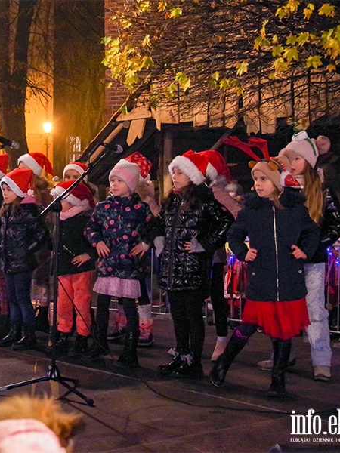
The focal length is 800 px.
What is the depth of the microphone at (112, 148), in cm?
649.6
